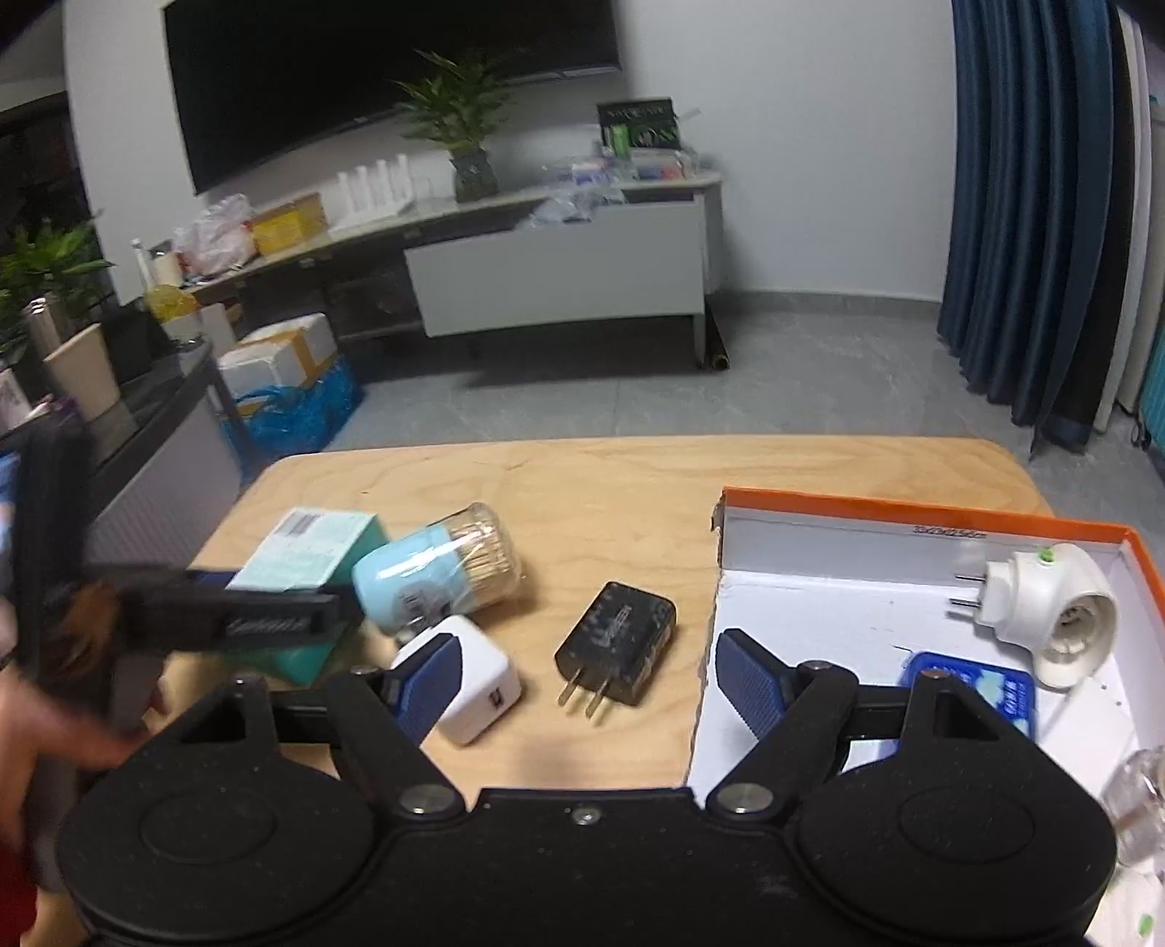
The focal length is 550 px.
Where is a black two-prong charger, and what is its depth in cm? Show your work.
Pixel: (616, 653)
Edges: (573, 629), (653, 673)
Size in pixels = √((653 - 573)² + (673 - 629)²) = 91 px
Physical size ≈ 3.8 cm
Distance from the camera = focal length · physical size / size in pixels = 550 · 3.8 / 91 = 23.0 cm
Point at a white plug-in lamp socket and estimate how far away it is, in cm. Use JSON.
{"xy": [1049, 620], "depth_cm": 16.0}
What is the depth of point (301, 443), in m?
1.121
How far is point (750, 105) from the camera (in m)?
1.075
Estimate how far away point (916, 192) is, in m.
1.126
